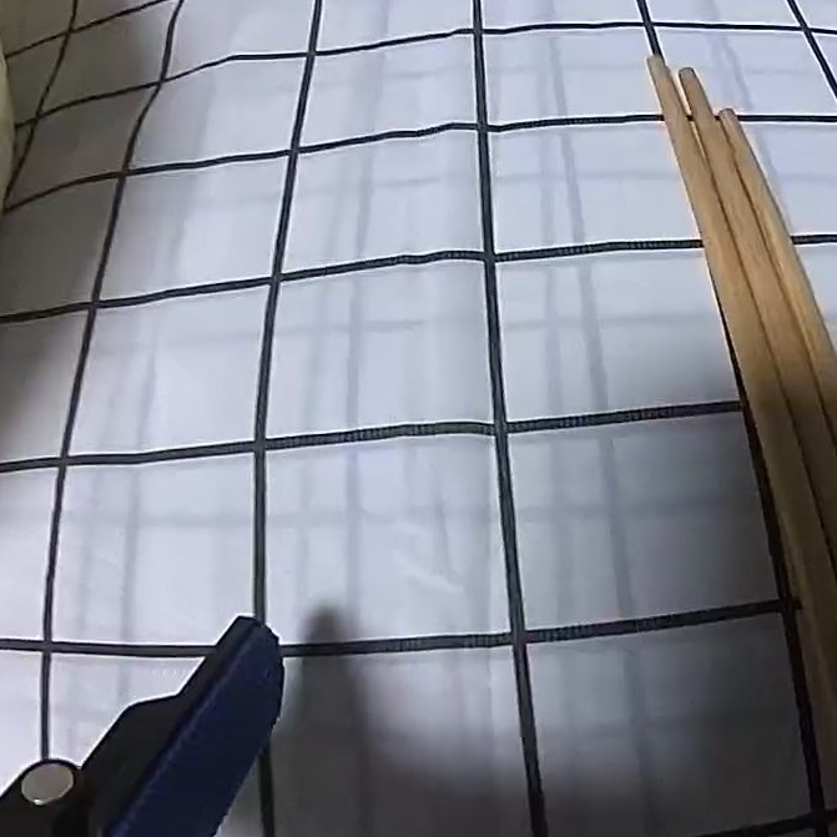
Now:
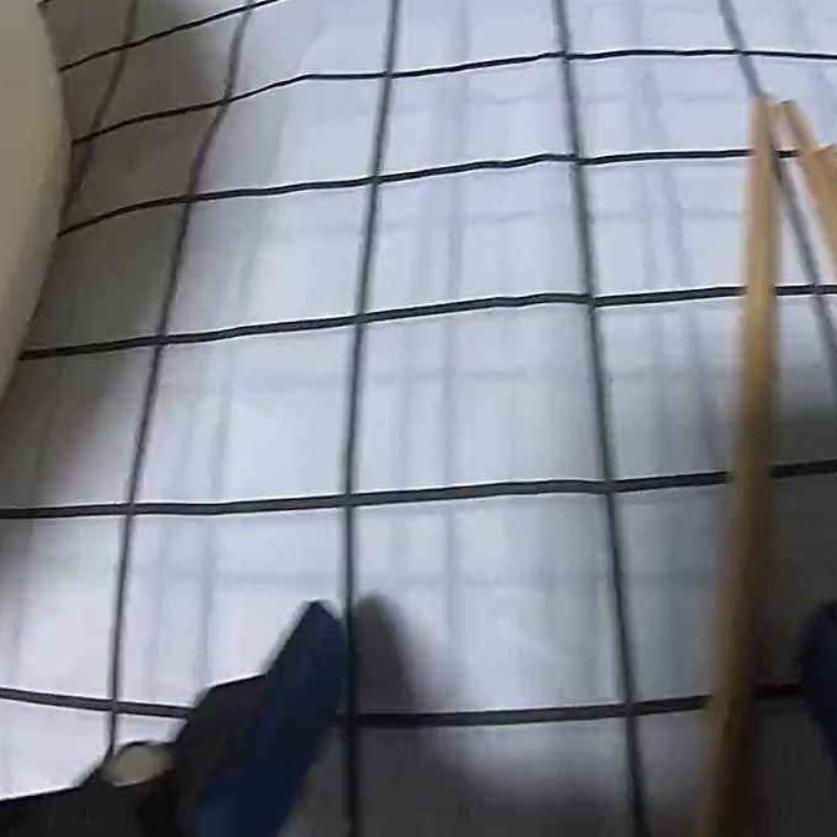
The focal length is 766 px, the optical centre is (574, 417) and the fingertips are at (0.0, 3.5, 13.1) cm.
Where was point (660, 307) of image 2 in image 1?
[555, 262]
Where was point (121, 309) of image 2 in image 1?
[59, 278]
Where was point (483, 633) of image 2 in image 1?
[379, 564]
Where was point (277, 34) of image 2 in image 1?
[209, 17]
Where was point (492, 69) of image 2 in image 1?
[407, 45]
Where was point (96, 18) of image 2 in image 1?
[42, 6]
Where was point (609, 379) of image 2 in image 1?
[504, 329]
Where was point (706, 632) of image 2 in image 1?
[592, 563]
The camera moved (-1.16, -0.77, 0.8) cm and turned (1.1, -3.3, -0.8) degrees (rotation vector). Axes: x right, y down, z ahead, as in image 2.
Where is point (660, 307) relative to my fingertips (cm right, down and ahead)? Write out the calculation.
In image 1: (555, 262)
Lens distortion: small
Without the rotation = (555, 262) rotated by (-1.1, 3.3, 0.8) degrees = (601, 277)
Shift in x = 601 - 660 = -59 px
Pixels from centre = 601 - 574 = 27 px
Depth = (focal length × move right - pixels from centre × move ahead) / shift = (766 × (-1.16) - 27 × 0.8) / (-59) = (-888.56 - 21.6) / (-59) = -910.16 / (-59) = 15.4 cm
Right of the camera = (x - centre x) × depth / focal length = (660 - 574) × 15.4 / 766 = 1.7 cm
Down from the camera = (y - centre y) × depth / focal length = (307 - 417) × 15.4 / 766 = -2.2 cm
From the fingertips = (right, down, depth) - fingertips = (1.7, -2.2, 15.4) - (0.0, 3.5, 13.1) = (1.7, -5.7, 2.3) cm
Would closing now pinch that exact spot? no
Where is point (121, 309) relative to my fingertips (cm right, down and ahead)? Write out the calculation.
In image 1: (59, 278)
Lens distortion: too large to triangulate
Depth ≈ 15.3 cm
Right of the camera ≈ -10.4 cm
Down from the camera ≈ -2.5 cm
From the fingertips = (right, down, depth) - fingertips = (-10.4, -2.5, 15.3) - (0.0, 3.5, 13.1) = (-10.4, -6.0, 2.2) cm
Would closing now pinch that exact spot? no
